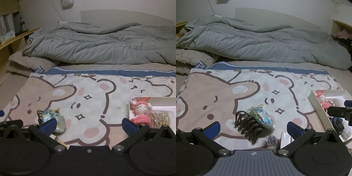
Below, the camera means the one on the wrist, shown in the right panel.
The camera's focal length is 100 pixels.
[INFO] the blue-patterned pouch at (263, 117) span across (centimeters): 3.5
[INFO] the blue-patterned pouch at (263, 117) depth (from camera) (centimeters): 25.2
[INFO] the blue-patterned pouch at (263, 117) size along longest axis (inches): 3.2
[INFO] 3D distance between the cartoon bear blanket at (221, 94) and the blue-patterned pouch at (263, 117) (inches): 8.7
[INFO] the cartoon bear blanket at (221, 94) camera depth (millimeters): 396
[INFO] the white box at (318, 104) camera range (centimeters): 35.3
